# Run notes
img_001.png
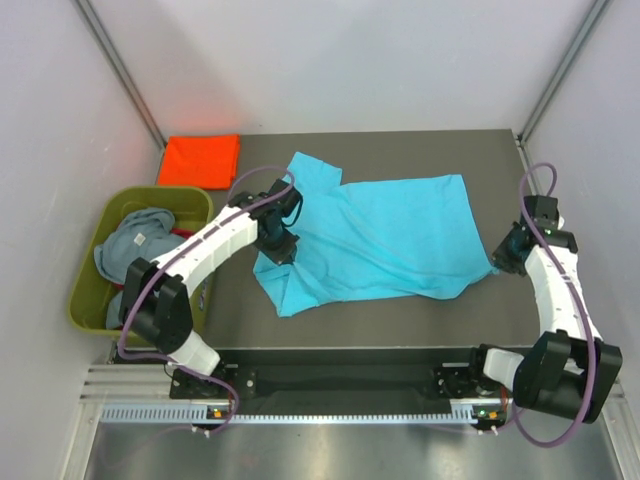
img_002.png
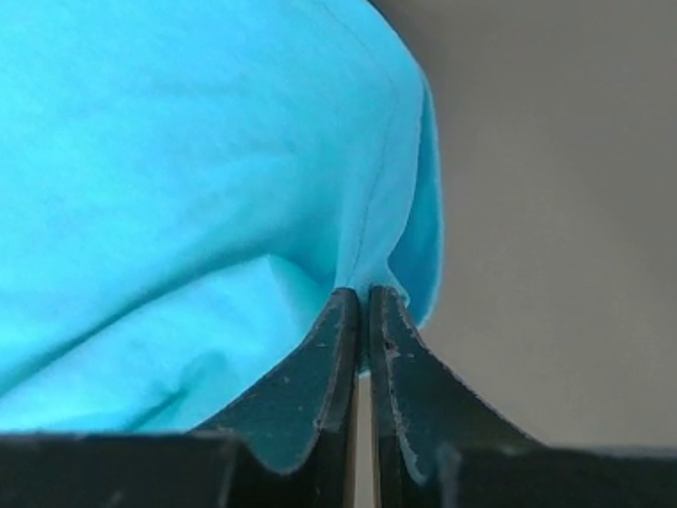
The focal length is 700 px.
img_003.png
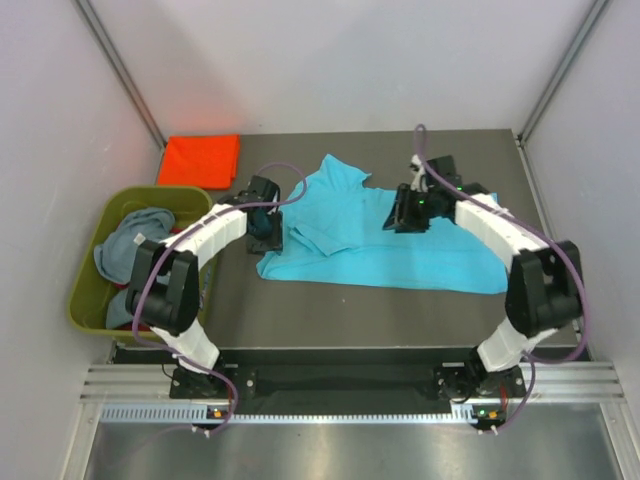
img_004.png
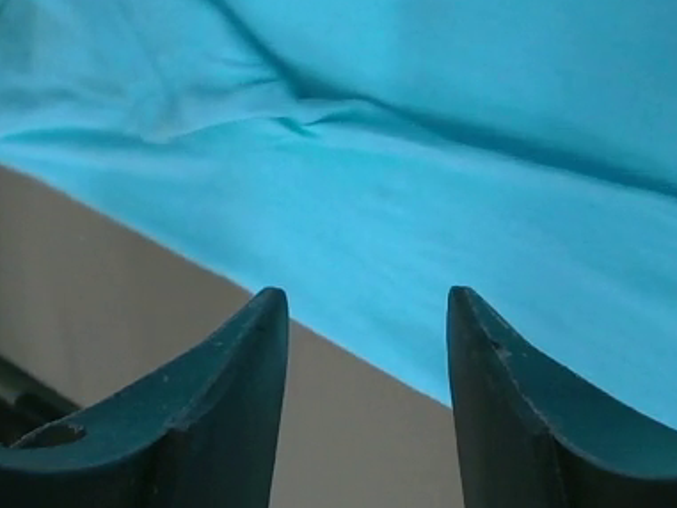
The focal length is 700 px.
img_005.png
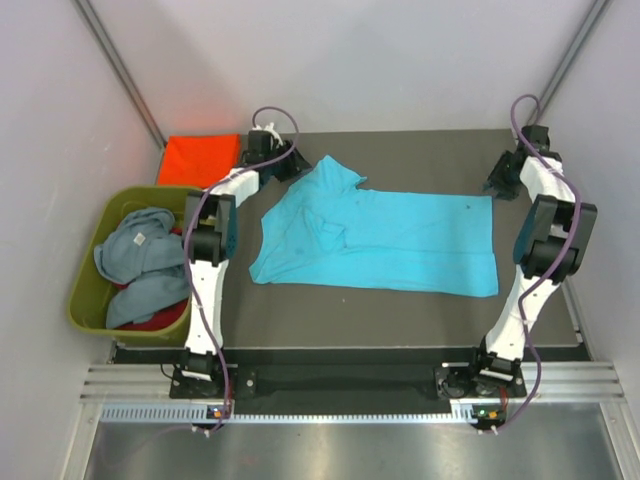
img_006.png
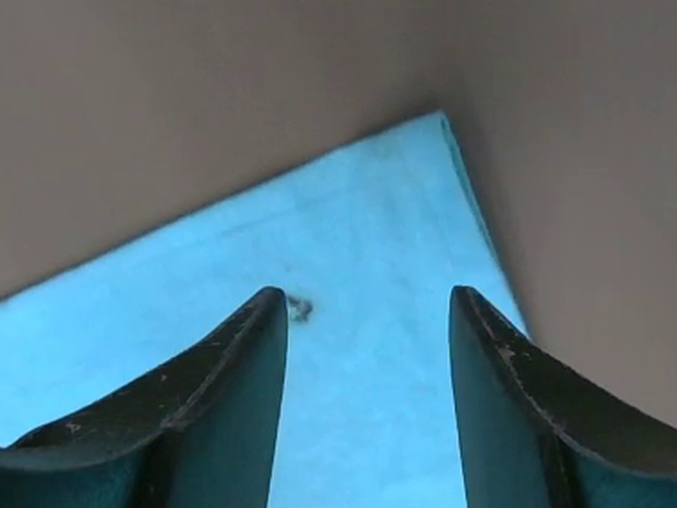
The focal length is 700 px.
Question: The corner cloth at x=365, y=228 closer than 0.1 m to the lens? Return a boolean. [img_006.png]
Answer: False

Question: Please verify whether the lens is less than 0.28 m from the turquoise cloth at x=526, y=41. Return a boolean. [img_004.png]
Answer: True

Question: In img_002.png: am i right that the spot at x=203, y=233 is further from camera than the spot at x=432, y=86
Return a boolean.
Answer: True

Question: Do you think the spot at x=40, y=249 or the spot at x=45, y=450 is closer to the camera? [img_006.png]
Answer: The spot at x=45, y=450.

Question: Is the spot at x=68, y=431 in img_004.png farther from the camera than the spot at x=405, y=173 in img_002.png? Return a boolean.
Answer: False

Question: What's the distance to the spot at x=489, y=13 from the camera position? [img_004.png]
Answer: Approx. 0.205 m.

